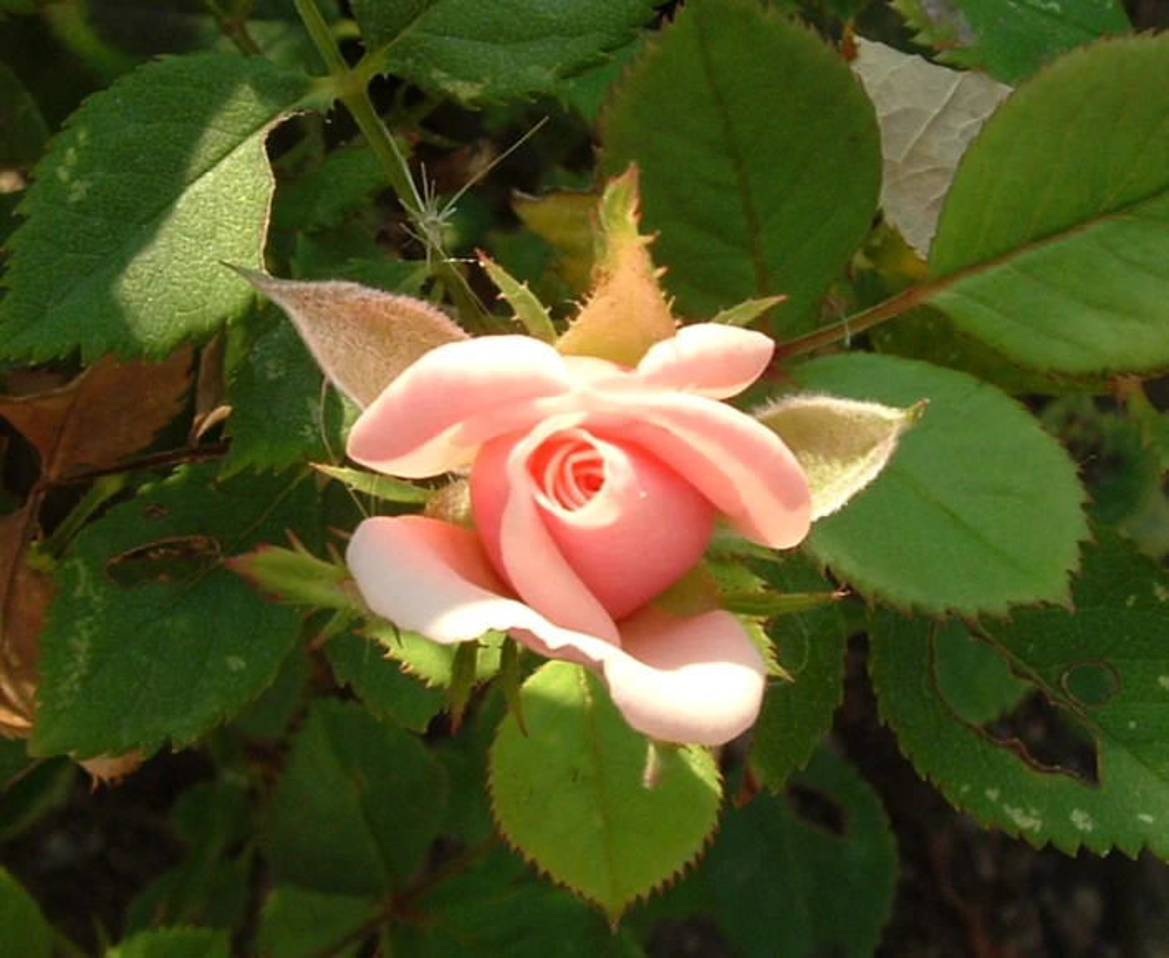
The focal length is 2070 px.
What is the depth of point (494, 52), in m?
0.272
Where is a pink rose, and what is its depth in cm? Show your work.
Location: (586, 513)
Endpoints: (361, 417), (788, 546)
Span in pixels = sqrt((788 - 361)**2 + (546 - 417)**2) = 446 px
Actual span ~ 4.3 cm
Distance = focal length * actual span / span in pixels = 2070 * 4.3 / 446 = 20.0 cm
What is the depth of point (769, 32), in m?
0.252
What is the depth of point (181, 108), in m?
0.266
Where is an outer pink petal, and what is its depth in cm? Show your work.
Location: (476, 603)
Endpoints: (350, 550), (757, 705)
Span in pixels = sqrt((757 - 350)**2 + (705 - 550)**2) = 436 px
Actual span ~ 4.1 cm
Distance = focal length * actual span / span in pixels = 2070 * 4.1 / 436 = 19.5 cm
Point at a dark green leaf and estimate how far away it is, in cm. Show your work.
Location: (951, 497)
Endpoints: (822, 361), (1053, 599)
Span in pixels = sqrt((1053 - 822)**2 + (599 - 361)**2) = 332 px
Actual span ~ 4.0 cm
Distance = focal length * actual span / span in pixels = 2070 * 4.0 / 332 = 24.9 cm
